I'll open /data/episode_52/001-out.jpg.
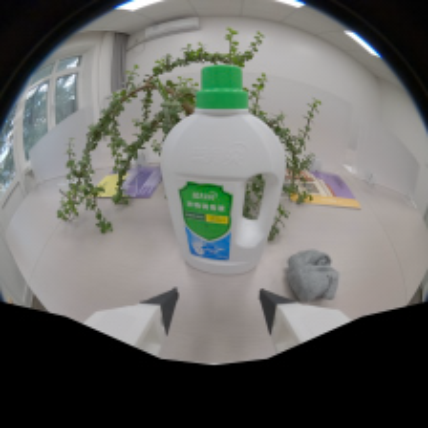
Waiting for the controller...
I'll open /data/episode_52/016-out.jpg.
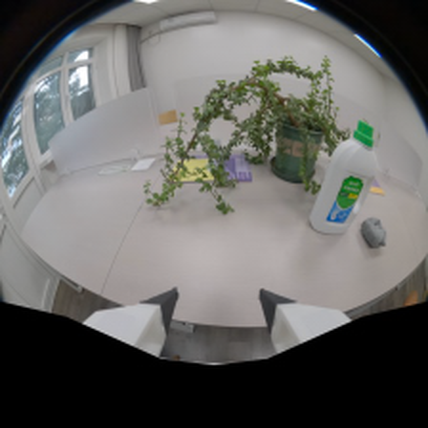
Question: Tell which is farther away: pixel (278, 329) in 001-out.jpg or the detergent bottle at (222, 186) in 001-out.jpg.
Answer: detergent bottle at (222, 186) in 001-out.jpg

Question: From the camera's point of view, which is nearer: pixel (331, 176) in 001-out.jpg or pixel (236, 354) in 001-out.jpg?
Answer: pixel (236, 354) in 001-out.jpg

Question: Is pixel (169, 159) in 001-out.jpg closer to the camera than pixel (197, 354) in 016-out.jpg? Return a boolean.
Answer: true

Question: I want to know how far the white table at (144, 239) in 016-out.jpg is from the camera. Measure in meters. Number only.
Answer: 0.346

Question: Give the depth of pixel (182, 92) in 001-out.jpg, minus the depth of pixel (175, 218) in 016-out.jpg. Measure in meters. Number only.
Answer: -0.136

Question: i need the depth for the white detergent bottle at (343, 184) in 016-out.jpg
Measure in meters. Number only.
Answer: 0.226

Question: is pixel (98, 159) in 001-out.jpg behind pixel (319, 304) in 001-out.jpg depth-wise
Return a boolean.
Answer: true

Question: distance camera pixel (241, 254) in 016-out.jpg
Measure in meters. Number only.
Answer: 0.305

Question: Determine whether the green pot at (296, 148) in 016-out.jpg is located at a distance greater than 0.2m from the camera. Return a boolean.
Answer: true

